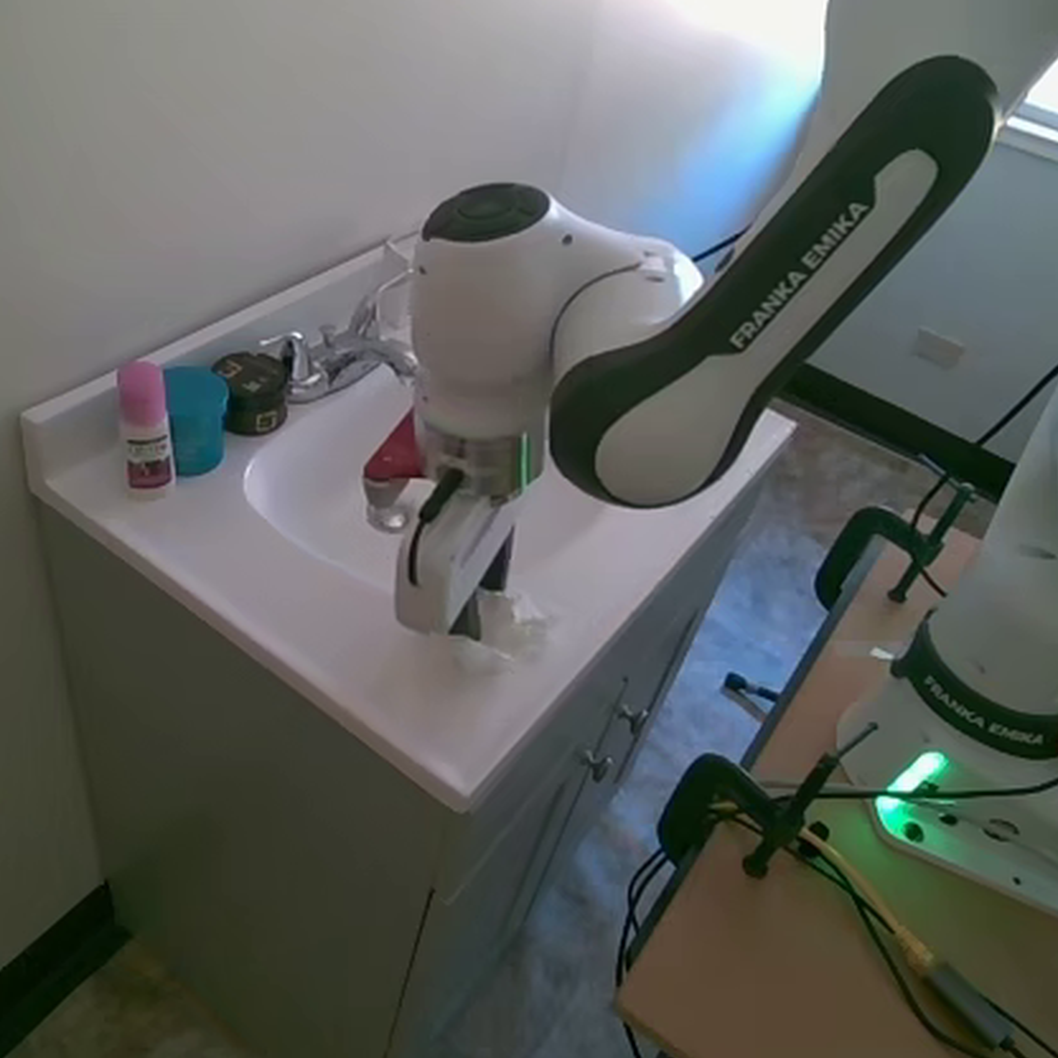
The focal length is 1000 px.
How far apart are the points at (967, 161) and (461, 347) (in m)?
0.26
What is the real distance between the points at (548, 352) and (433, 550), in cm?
13.7
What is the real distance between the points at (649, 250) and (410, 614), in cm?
26.3
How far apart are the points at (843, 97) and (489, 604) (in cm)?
45.2
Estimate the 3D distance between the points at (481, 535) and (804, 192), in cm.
29.8
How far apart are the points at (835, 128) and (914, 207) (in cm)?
4.9
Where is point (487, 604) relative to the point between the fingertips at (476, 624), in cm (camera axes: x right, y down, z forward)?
0.9, -1.5, 1.0
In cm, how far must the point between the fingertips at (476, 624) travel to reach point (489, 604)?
2.0
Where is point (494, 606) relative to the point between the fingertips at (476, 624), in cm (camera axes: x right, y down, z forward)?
1.4, -1.3, 0.8
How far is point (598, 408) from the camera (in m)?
0.49
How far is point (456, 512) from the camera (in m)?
0.62
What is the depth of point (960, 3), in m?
0.41
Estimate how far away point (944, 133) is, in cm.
42.1
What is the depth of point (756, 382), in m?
0.48
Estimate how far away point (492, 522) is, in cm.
67.0
